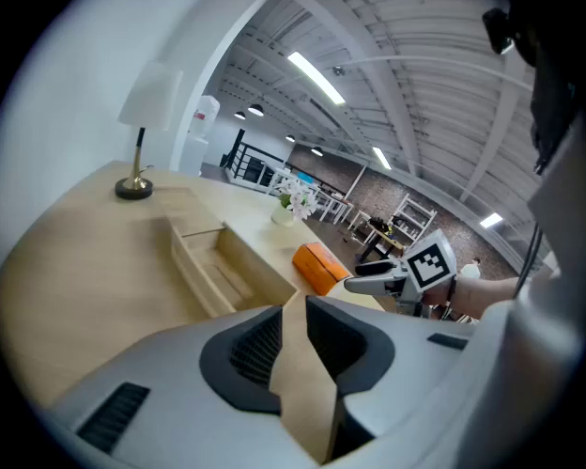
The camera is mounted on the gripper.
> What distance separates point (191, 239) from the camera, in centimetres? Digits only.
23.4
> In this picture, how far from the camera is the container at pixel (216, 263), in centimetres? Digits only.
28.6
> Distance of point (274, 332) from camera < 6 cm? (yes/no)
no
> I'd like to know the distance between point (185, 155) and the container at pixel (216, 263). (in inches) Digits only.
60.7
